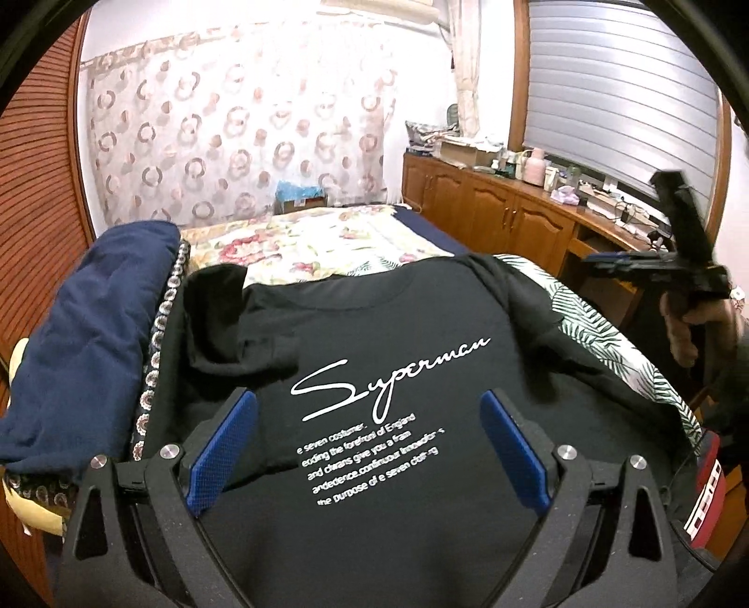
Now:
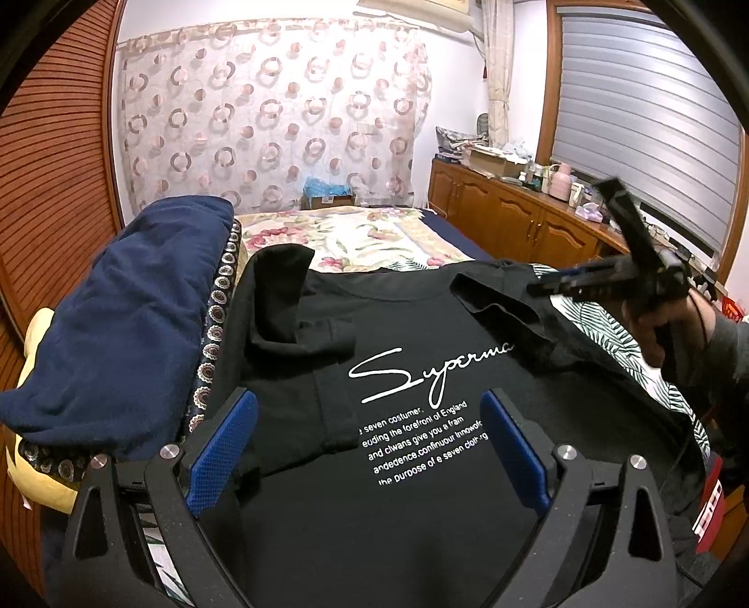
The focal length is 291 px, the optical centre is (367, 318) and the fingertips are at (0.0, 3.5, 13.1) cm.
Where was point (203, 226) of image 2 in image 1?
[145, 253]
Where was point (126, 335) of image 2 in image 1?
[78, 369]
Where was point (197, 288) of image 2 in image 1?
[136, 319]
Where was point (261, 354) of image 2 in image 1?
[203, 376]
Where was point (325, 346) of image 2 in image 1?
[265, 365]
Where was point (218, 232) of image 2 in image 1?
[160, 257]
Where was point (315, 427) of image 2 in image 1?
[256, 447]
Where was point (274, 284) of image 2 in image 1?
[217, 303]
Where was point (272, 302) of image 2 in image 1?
[215, 322]
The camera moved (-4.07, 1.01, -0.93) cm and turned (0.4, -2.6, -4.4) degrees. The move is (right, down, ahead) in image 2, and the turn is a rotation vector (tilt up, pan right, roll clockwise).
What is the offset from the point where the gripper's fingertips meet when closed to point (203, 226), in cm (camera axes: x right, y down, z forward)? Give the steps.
Match in image 1: (145, 253)
Lens distortion: too large to triangulate
Estimated depth: about 22.7 cm
Right of the camera: about -15.1 cm
Down from the camera: about -8.5 cm
From the fingertips = (right, down, depth) - fingertips = (-15.1, -8.5, 22.7) - (0.0, 3.5, 13.1) = (-15.1, -12.0, 9.6) cm
Is that point where the fingertips would close? no
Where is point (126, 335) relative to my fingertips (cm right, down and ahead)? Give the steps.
Match in image 1: (78, 369)
Lens distortion: too large to triangulate
Estimated depth: about 13.9 cm
Right of the camera: about -15.5 cm
Down from the camera: about 1.1 cm
From the fingertips = (right, down, depth) - fingertips = (-15.5, 1.1, 13.9) - (0.0, 3.5, 13.1) = (-15.5, -2.4, 0.8) cm
Is that point where the fingertips would close? no
